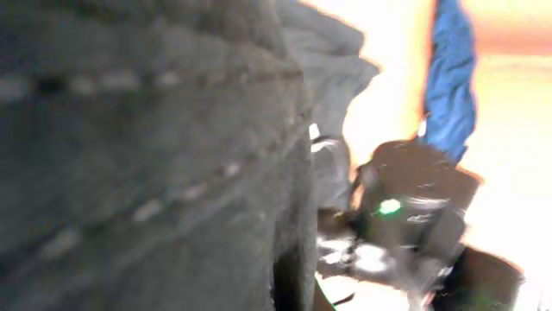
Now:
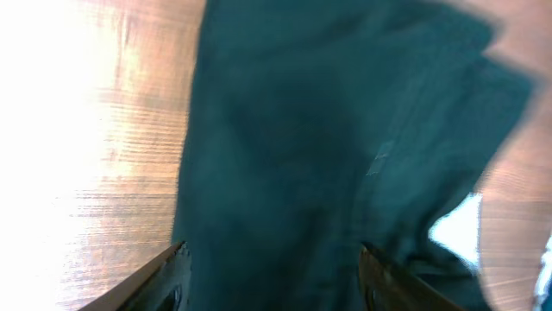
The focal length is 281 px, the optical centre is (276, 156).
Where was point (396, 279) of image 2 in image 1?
on the gripper
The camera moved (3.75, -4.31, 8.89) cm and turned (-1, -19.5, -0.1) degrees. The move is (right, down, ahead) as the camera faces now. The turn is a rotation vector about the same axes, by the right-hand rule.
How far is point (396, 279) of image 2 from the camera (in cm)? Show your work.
In image 1: it moves with the camera, so can't triangulate
Depth ≈ 6.7 cm
